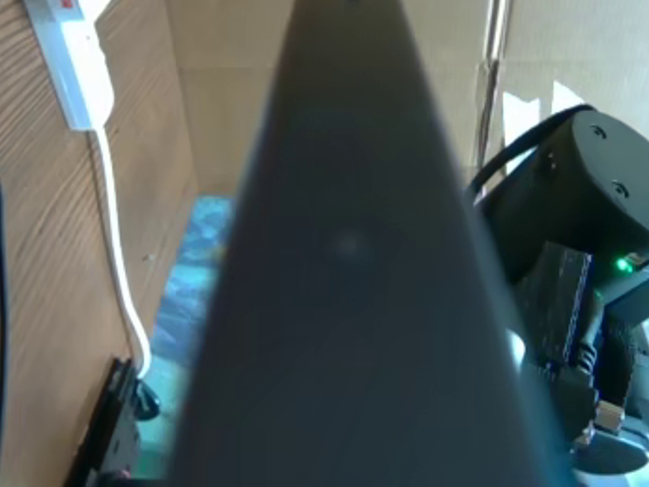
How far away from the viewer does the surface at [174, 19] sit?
31.0 inches.

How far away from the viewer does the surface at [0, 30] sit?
15.8 inches.

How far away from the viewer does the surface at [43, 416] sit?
18.2 inches.

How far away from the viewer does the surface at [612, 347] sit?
8.6 inches.

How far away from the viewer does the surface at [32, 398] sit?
17.5 inches.

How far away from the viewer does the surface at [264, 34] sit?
31.6 inches.

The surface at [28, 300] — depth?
17.3 inches.

